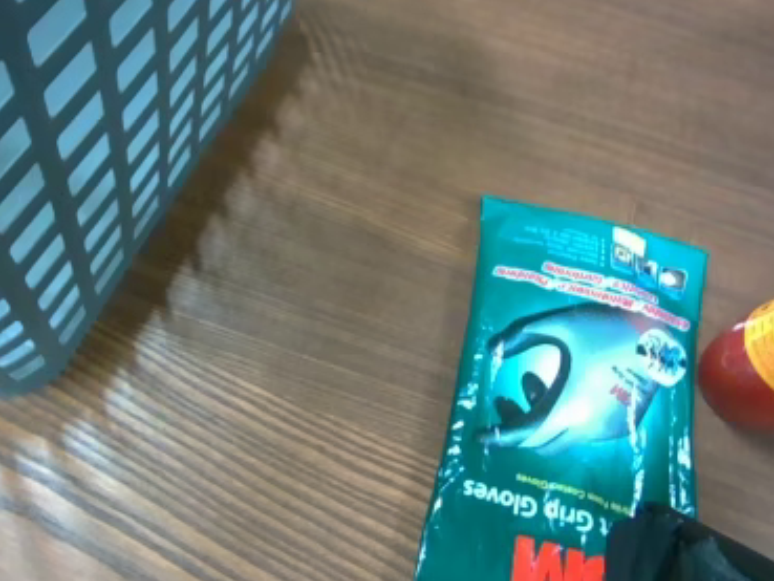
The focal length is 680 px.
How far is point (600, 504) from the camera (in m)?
0.341
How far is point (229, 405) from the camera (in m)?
0.370
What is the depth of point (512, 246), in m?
0.403
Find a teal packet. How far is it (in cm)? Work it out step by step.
Location: (567, 441)
Edge pixels: (447, 434), (692, 480)
Size in pixels = √((692 − 447)² + (480 − 434)²) = 249 px
Actual size ≈ 12.9 cm
Distance = focal length × actual size / size in pixels = 680 × 12.9 / 249 = 35.2 cm
